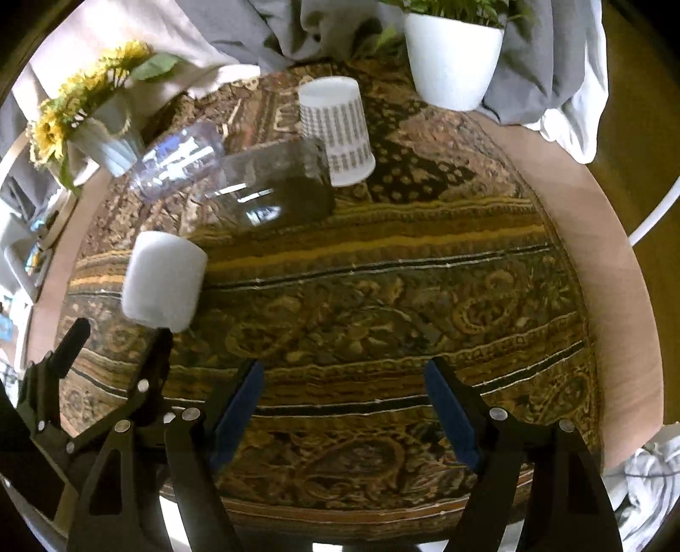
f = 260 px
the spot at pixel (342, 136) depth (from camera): 0.194 m.
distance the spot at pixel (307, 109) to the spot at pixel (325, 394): 0.218 m.
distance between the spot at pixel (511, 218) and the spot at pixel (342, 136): 0.172 m.
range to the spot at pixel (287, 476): 0.141 m.
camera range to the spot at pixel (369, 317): 0.182 m.
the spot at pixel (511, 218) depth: 0.205 m.
